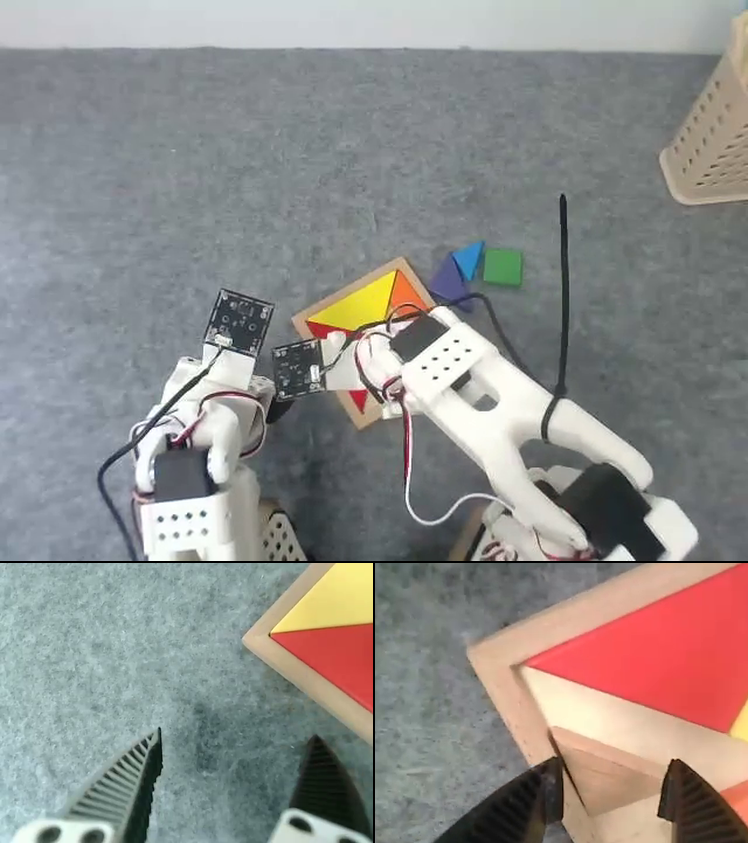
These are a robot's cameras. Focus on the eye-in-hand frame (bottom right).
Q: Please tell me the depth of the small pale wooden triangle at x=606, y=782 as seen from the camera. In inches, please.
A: 5.4 in
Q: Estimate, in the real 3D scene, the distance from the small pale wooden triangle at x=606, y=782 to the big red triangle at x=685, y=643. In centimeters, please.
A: 5.2 cm
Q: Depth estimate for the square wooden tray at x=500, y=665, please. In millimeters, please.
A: 119 mm
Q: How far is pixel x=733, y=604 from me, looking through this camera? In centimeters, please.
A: 11.8 cm
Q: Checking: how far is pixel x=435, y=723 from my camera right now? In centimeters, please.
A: 13.3 cm
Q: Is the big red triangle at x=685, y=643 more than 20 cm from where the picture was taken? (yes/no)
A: no
